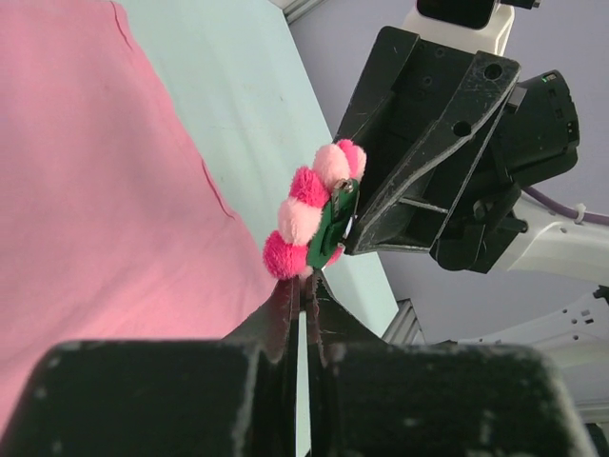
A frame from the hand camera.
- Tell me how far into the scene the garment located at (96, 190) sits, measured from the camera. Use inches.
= 11.6
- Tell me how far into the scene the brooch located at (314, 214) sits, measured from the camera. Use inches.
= 5.0
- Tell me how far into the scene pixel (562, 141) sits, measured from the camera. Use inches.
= 9.7
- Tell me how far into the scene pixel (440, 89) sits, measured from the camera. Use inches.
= 7.8
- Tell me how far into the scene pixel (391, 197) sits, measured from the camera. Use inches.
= 5.9
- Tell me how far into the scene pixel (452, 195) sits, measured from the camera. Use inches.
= 7.6
